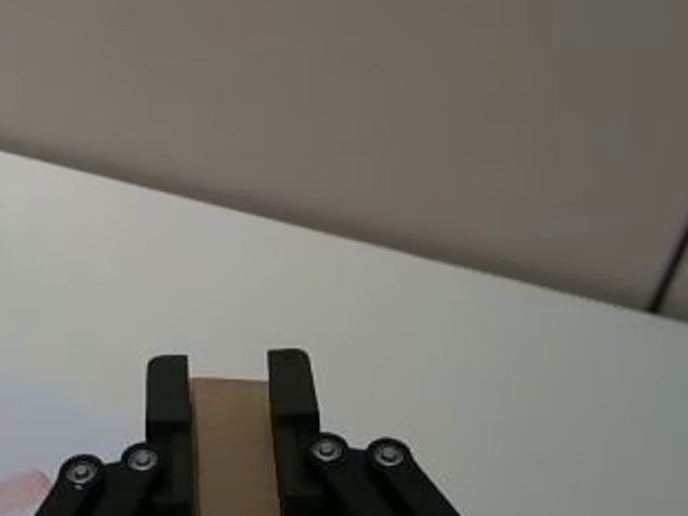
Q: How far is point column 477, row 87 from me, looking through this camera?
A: 36 centimeters
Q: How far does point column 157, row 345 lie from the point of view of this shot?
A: 36 centimeters
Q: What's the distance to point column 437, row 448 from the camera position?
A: 34 centimeters
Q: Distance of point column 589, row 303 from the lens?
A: 40 centimeters
